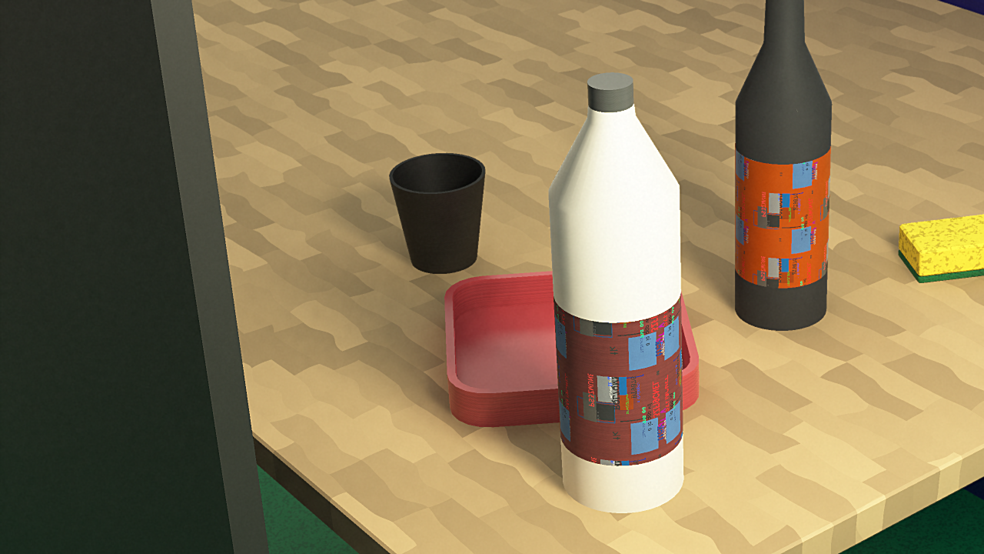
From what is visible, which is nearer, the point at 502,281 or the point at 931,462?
the point at 931,462

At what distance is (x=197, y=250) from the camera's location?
0.921 m

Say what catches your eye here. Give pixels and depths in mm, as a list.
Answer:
- cup (441, 215): 1647 mm

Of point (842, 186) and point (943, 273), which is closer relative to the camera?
point (943, 273)

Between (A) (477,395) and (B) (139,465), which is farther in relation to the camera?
(A) (477,395)

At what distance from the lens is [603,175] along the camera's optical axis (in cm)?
123.9

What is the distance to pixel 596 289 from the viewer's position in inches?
49.84

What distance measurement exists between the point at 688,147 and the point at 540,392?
1.713 feet

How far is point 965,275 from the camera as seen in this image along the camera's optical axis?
161.9cm

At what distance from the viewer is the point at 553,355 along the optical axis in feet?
5.058

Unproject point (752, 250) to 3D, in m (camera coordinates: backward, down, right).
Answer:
(-1.538, -0.021, 0.211)

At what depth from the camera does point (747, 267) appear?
1550mm

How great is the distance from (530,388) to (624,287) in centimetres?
20.8

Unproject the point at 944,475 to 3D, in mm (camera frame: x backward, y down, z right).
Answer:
(-1379, 144, 328)

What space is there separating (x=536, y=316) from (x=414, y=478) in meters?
0.249

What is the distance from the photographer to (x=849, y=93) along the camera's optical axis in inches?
78.24

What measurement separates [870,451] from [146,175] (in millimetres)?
670

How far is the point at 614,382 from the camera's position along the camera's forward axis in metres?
1.297
